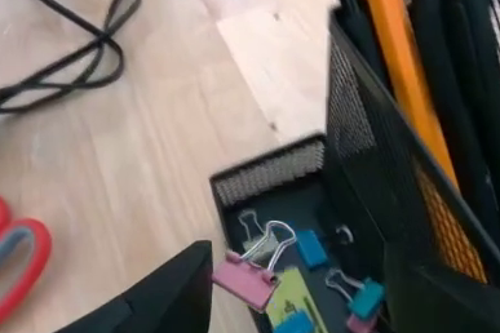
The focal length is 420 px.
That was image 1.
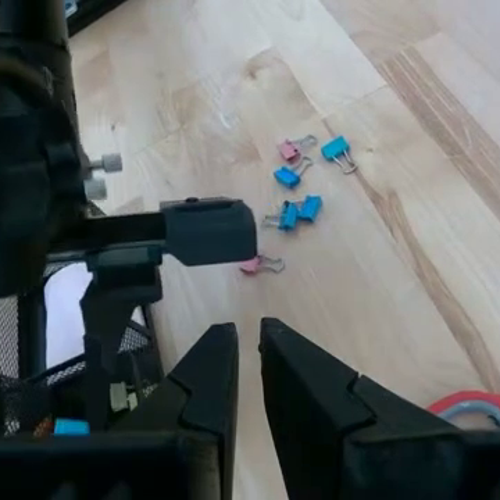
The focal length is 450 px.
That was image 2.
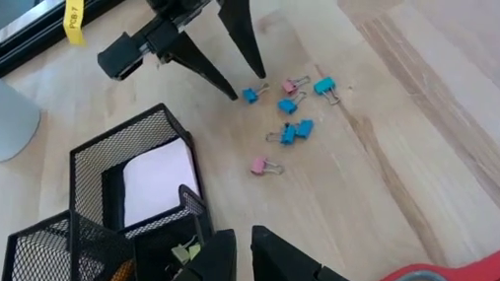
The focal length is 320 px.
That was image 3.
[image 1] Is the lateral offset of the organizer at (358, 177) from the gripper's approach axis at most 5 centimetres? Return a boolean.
true
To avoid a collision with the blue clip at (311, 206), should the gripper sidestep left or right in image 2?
left
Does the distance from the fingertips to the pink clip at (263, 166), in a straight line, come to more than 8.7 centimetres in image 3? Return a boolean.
true
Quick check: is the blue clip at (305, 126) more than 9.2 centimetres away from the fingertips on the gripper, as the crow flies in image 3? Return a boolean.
true
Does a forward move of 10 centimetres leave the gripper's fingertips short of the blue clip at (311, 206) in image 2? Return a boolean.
true
